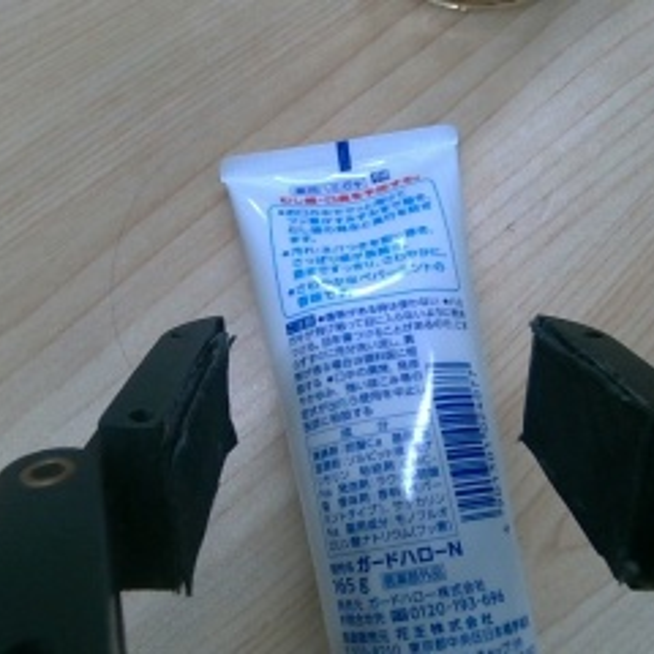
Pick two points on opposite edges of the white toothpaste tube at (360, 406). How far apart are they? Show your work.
True size: about 4.2 cm
Endpoints: (287, 418), (483, 387)
Size in pixels = sqrt((483 - 287)^2 + (418 - 387)^2) = 198 px
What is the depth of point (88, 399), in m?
0.152
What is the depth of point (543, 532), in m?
0.140
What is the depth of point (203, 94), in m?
0.168
